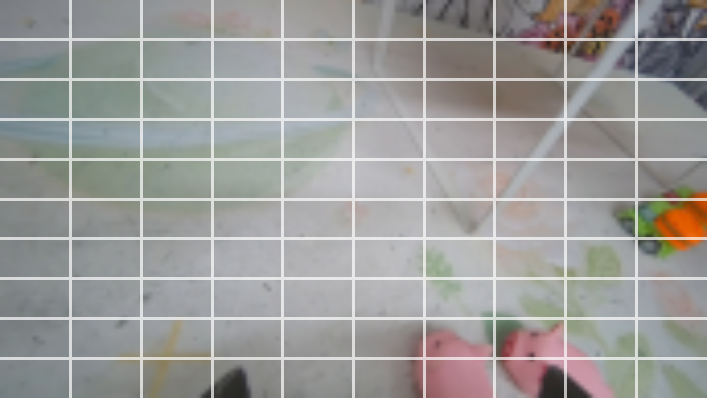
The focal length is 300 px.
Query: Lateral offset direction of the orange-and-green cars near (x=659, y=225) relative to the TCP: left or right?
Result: Right
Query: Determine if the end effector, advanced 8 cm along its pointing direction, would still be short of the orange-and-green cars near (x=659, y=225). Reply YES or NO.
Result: YES
